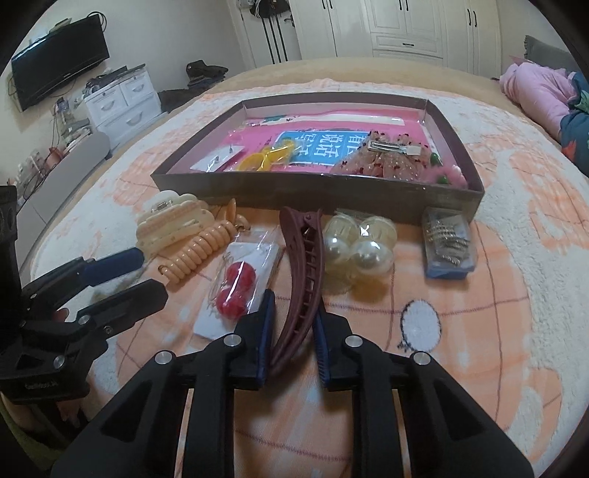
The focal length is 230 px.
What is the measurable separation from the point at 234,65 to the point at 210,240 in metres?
3.313

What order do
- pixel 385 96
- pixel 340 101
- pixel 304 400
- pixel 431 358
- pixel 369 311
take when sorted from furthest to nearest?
pixel 340 101 > pixel 385 96 > pixel 369 311 > pixel 304 400 > pixel 431 358

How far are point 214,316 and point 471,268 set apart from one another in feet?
0.516

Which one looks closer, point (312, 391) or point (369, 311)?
point (312, 391)

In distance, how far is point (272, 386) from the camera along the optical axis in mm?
94

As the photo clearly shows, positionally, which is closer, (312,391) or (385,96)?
(312,391)

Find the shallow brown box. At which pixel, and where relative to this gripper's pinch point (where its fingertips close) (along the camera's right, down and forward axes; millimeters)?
(331, 191), offset (26, -71, 21)

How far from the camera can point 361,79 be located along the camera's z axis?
483mm

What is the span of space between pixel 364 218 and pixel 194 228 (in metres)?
0.132

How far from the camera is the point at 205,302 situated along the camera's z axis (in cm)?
13.2

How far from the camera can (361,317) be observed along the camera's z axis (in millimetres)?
113

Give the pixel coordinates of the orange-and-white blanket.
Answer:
(478, 331)

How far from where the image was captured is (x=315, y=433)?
7.4cm

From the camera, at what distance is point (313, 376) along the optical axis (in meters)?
0.095

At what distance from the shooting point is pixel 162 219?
15.5 centimetres

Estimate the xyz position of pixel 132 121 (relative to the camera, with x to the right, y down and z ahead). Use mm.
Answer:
(-1041, -789, 1042)

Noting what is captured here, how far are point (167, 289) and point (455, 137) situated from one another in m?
0.285

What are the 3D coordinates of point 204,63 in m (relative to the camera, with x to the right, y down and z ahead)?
(-0.941, -1.917, 1.708)

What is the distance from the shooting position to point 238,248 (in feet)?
0.455
